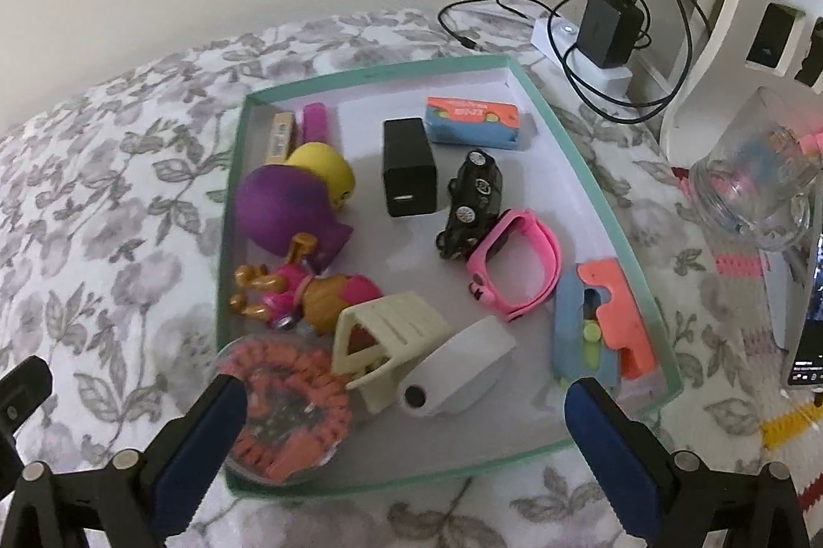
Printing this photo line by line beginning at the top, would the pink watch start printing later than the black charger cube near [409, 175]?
yes
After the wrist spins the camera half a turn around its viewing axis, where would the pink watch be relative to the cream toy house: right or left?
left
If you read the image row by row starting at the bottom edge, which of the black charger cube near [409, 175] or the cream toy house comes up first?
the cream toy house
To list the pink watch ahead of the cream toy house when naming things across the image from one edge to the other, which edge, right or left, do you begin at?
right
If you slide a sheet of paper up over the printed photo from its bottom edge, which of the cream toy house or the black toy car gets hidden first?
the cream toy house
